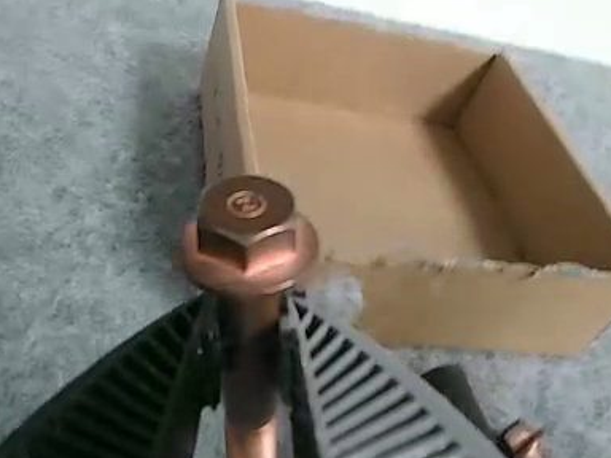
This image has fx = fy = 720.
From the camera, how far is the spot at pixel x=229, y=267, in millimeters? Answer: 111
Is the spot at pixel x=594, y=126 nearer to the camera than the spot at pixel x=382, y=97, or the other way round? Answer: spot at pixel x=382, y=97
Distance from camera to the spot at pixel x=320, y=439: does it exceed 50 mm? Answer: yes
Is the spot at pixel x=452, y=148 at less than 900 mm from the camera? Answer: yes
